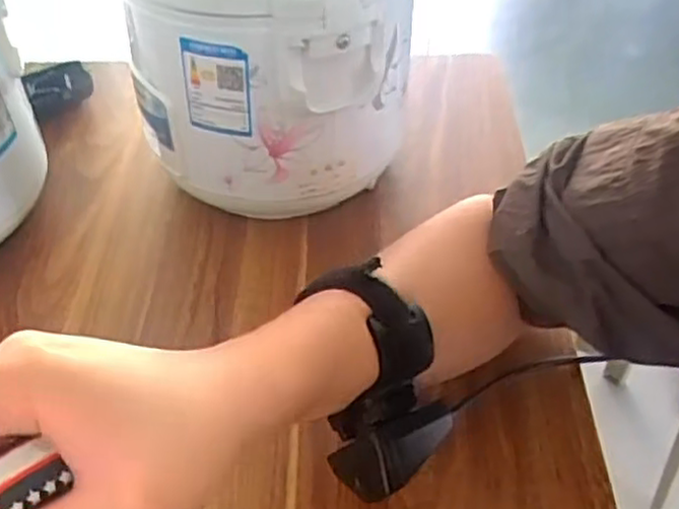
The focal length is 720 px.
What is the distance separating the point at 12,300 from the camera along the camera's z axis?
52.8 cm

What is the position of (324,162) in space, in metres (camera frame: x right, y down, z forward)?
(-0.012, -0.064, 0.515)

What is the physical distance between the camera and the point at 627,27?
147.6cm

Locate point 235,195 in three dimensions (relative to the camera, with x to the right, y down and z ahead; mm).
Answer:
(-77, -43, 528)

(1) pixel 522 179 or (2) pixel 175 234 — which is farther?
(2) pixel 175 234

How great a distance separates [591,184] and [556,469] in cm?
16.1

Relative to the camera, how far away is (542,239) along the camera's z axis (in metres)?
0.385

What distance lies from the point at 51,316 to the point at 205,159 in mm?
164

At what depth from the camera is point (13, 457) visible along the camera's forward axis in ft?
0.761

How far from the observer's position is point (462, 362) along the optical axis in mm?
416

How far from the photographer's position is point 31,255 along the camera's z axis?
0.557 metres

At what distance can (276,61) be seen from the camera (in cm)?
44.9

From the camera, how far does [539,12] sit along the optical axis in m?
1.359

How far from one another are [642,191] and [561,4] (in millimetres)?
1137

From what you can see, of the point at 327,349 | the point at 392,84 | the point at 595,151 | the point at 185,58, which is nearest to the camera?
the point at 327,349

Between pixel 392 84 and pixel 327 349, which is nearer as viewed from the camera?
pixel 327 349

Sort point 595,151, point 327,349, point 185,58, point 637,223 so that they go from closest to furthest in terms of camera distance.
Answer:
point 327,349
point 637,223
point 595,151
point 185,58

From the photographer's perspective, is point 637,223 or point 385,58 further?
point 385,58

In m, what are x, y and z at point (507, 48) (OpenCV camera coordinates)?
(0.306, -0.379, 1.384)

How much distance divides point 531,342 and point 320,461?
14.8 centimetres

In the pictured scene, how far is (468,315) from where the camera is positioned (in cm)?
41.6

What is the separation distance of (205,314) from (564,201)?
250 millimetres

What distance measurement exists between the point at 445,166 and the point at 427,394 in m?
0.273
